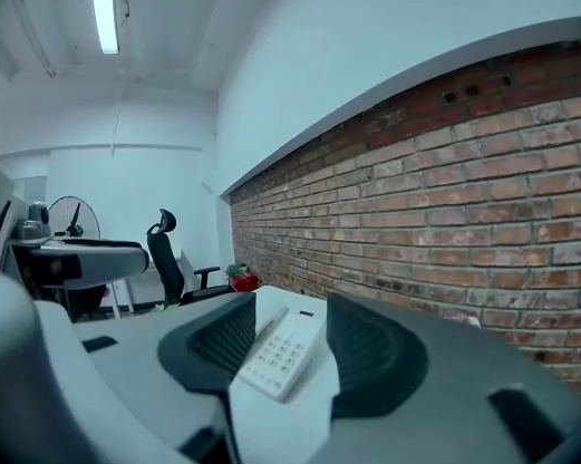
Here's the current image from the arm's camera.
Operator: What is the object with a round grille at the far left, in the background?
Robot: It is an electric fan.
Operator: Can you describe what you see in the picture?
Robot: Dark gripper fingers are on either side of a white telephone with a keypad, in a room with a brick and white wall, an office chair, a fan and a red-potted plant.
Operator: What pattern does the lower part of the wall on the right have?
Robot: Reddish-brown brick pattern
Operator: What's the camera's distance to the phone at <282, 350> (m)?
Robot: 0.31 m
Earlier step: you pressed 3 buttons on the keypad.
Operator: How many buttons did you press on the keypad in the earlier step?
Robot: 3 buttons
